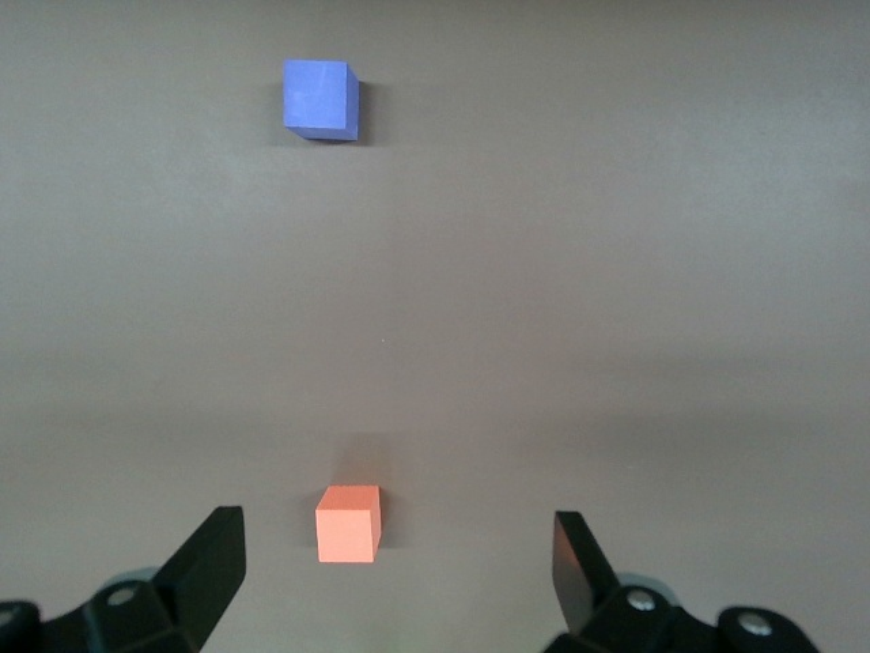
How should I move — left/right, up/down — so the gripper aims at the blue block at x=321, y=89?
Left: 9.6 cm; up: 24.6 cm
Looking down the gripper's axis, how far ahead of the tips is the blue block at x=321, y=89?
36.2 cm
